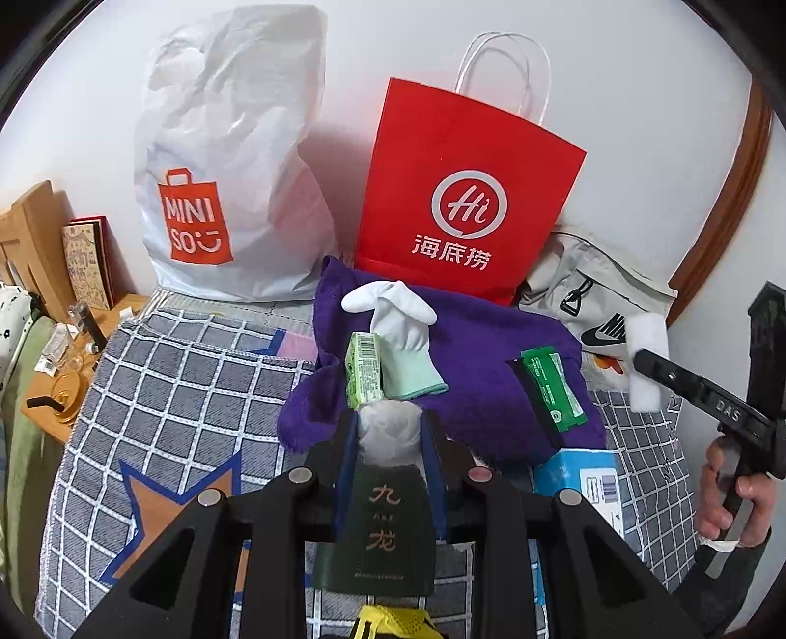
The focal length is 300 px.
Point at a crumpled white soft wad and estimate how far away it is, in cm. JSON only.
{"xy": [391, 433], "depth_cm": 11.3}
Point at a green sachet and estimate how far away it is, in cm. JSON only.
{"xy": [553, 389], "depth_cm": 34.8}
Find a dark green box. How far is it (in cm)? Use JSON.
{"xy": [391, 531], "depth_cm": 16.8}
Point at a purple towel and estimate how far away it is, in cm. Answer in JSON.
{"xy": [472, 354], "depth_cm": 36.8}
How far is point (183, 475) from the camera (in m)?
0.200
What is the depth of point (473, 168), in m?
0.267
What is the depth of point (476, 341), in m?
0.384
